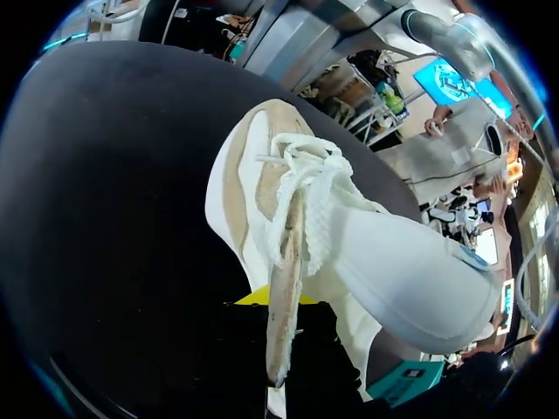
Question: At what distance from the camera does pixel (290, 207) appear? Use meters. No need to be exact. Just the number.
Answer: 0.07

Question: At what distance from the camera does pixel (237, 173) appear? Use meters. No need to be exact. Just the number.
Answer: 0.12

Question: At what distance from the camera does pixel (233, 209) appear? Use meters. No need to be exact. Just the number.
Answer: 0.12

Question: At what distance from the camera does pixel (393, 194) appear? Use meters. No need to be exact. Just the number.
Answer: 0.50

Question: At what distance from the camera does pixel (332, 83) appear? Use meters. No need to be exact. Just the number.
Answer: 1.62

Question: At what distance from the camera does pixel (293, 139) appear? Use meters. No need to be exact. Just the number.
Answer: 0.10

